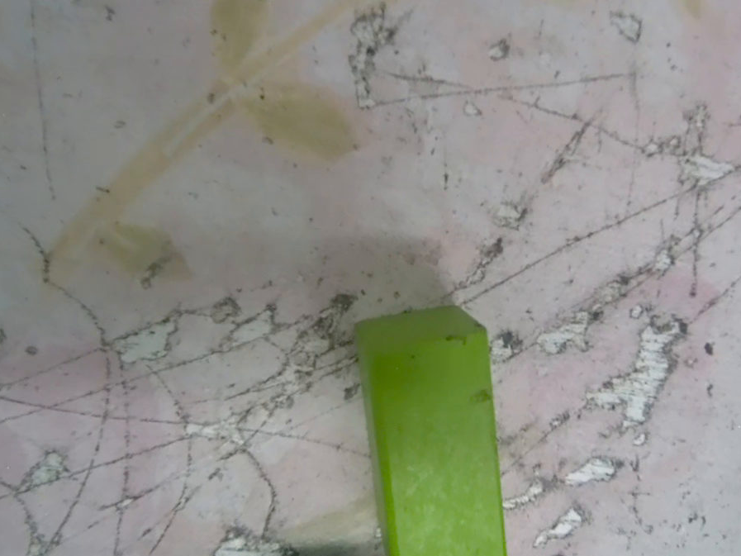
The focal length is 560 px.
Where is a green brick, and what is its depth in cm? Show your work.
Position in the image: (424, 350)
Edge pixels: (373, 460), (496, 443)
Size in pixels = √((496 - 373)² + (460 - 443)²) = 124 px
Physical size ≈ 3.0 cm
Depth = focal length × physical size / size in pixels = 560 × 3.0 / 124 = 13.5 cm
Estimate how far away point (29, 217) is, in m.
0.130
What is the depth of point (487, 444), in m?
0.137
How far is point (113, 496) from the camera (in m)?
0.143
